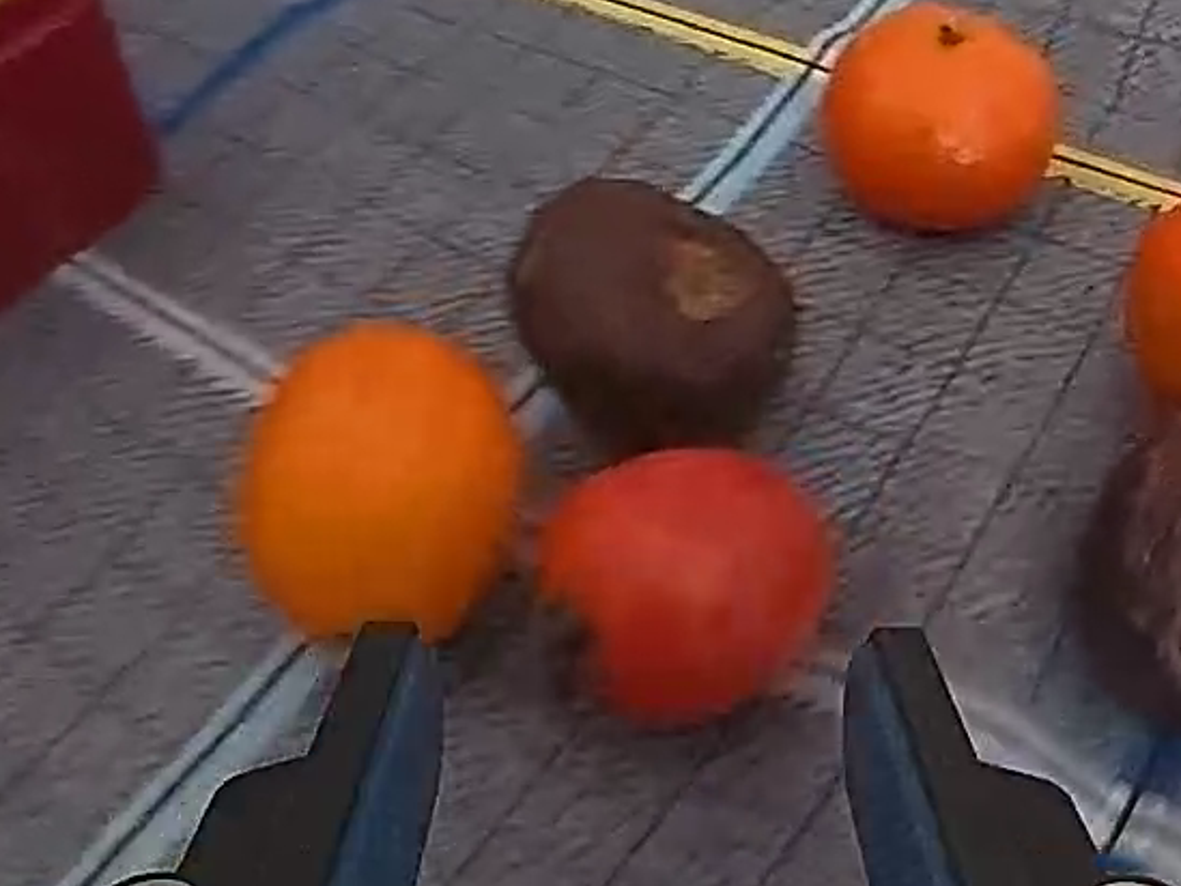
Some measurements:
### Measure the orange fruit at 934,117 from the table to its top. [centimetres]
Around 2.9 cm

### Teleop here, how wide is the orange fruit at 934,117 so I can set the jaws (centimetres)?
Around 3.7 cm

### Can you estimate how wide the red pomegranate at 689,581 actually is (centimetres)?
Around 3.1 cm

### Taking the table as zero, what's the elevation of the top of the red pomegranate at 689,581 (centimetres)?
Around 2.7 cm

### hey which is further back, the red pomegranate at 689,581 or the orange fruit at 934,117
The orange fruit

